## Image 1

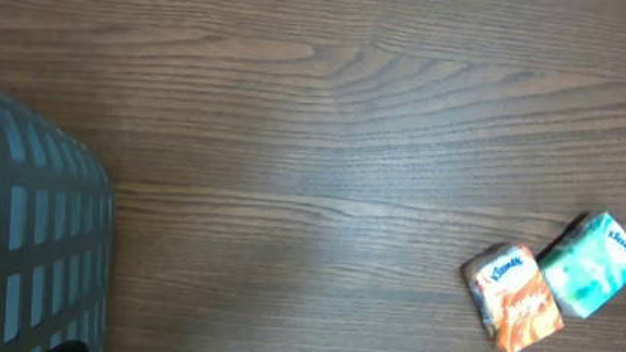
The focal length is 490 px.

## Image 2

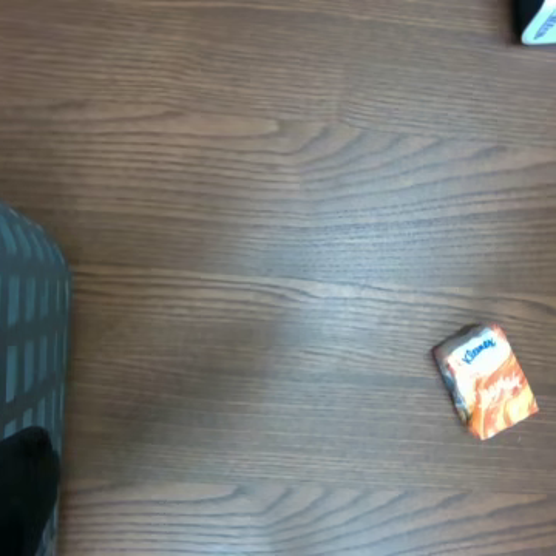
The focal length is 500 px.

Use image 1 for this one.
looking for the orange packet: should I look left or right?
Right
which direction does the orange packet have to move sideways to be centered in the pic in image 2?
Left
